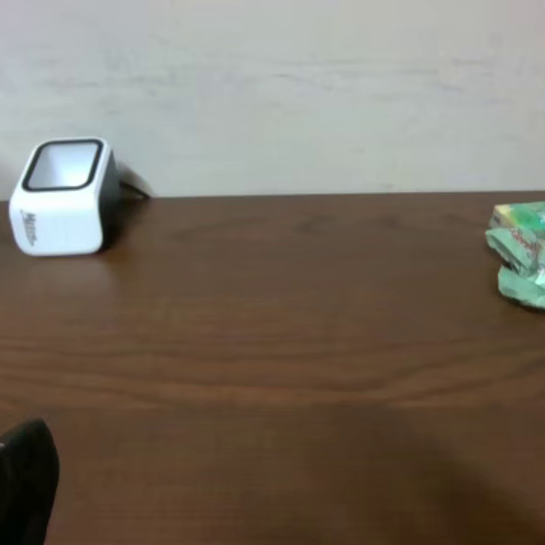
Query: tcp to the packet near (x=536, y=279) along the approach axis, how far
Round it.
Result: Roughly 27 centimeters.
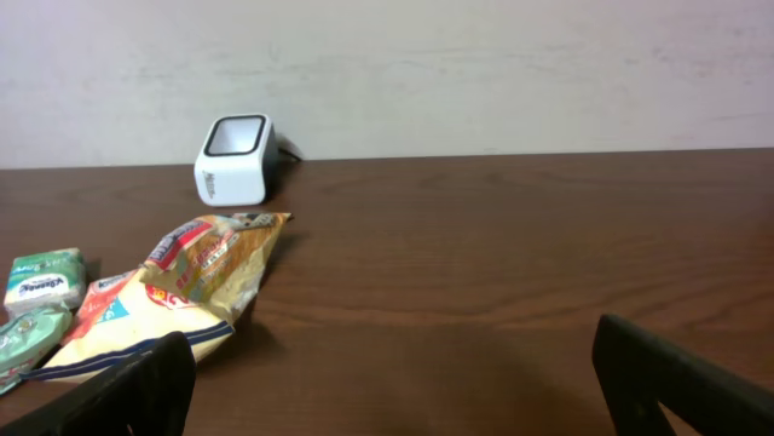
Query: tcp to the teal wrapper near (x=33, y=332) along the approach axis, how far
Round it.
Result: Roughly 15 centimeters.
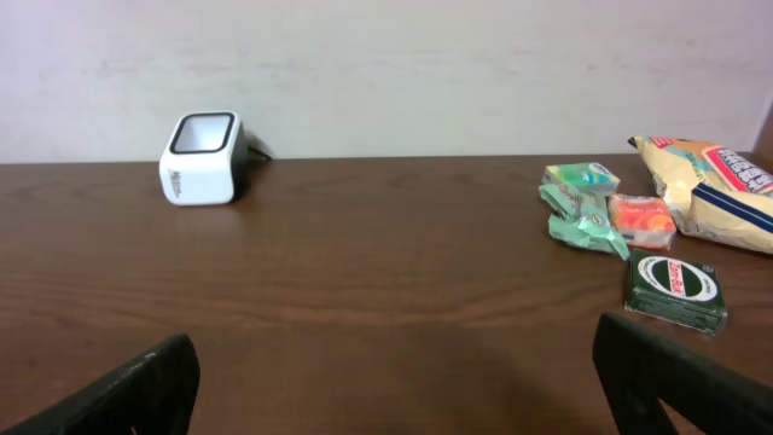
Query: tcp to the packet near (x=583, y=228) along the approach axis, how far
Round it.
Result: Roughly 27 centimeters.
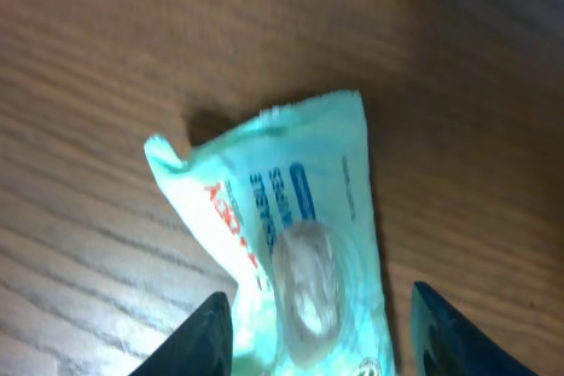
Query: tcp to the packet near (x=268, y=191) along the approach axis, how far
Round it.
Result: Roughly 4 centimeters.
